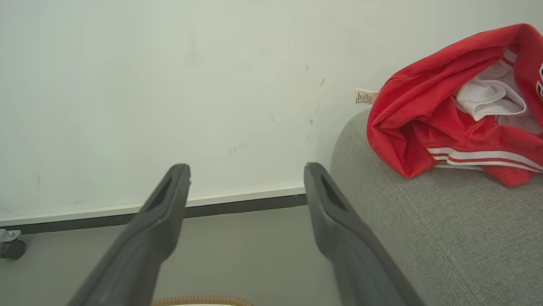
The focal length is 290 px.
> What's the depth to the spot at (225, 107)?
68.1 centimetres
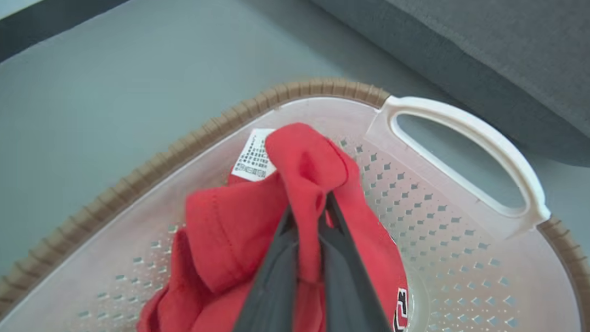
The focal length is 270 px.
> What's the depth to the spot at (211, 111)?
33.8 centimetres
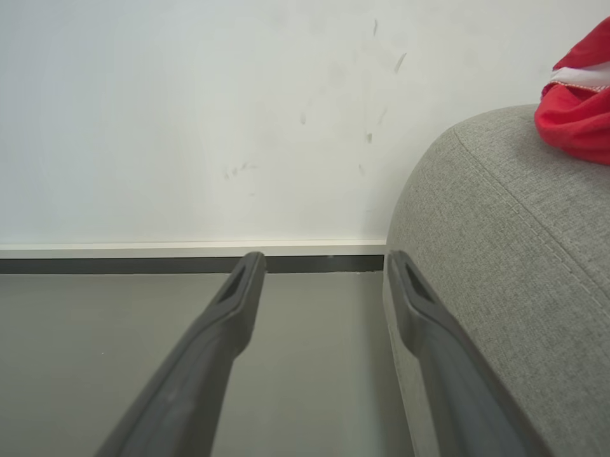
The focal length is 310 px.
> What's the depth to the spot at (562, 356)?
10.7 centimetres
